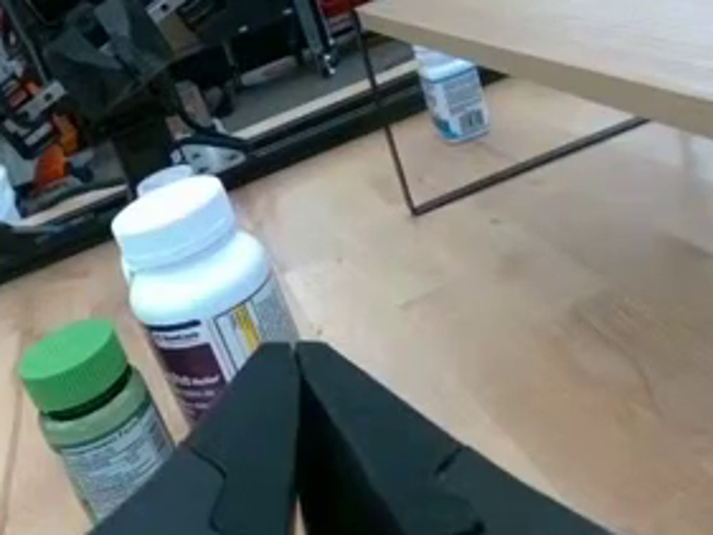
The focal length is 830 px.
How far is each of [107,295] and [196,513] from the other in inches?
22.95

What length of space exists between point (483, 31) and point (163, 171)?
1.277ft

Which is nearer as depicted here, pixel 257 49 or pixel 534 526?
pixel 534 526

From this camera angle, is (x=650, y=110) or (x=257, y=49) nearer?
(x=650, y=110)

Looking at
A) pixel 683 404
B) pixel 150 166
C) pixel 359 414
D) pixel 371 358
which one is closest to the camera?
pixel 359 414

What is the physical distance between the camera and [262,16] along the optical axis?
416.1 centimetres

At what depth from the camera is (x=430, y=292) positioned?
484 millimetres

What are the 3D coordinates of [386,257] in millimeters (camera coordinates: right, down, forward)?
(17, -7, 537)

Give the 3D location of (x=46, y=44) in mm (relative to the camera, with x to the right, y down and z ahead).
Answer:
(-209, -152, 528)

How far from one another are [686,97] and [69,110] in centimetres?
42.5

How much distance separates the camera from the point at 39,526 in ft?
1.28

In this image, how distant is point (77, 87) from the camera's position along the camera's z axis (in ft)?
1.73

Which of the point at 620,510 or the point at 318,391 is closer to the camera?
the point at 318,391

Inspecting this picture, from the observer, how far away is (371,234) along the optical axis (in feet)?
1.89

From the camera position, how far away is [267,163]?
0.75 metres

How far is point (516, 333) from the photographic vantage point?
42.6 cm

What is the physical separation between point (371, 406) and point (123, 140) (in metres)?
0.66

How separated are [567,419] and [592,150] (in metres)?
0.28

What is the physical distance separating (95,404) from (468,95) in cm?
42.6

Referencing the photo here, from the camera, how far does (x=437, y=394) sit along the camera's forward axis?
0.40 meters

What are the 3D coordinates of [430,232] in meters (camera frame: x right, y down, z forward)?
(0.045, -0.024, 0.554)

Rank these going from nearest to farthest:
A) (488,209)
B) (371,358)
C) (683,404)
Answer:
(683,404) → (371,358) → (488,209)

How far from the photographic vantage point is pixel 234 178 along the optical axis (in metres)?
0.74
